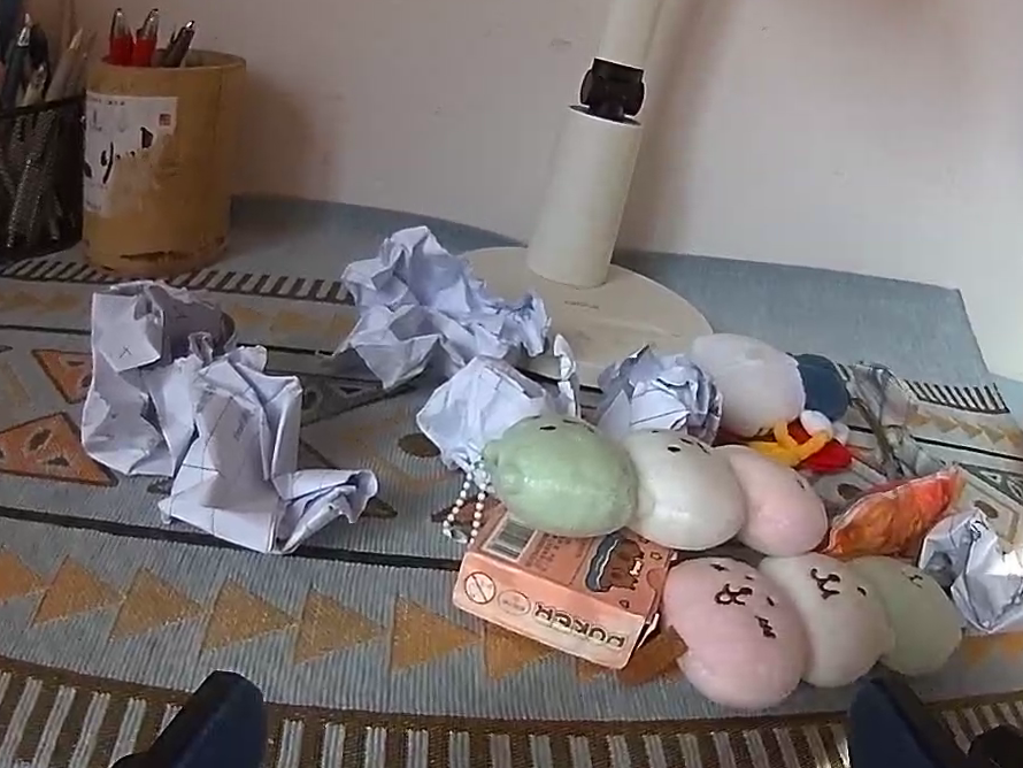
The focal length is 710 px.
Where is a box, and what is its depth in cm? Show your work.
Position in the image: (586, 598)
Endpoints: (472, 546), (657, 614)
Apparent size = √((657 − 472)² + (614 − 546)²) = 197 px
Real size ≈ 5.5 cm
Depth = focal length × real size ÷ apparent size = 710 × 5.5 ÷ 197 = 19.8 cm
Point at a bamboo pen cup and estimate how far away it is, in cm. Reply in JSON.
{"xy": [158, 125], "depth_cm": 28.6}
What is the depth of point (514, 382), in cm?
23.2
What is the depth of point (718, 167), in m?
0.43
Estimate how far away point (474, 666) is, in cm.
18.9
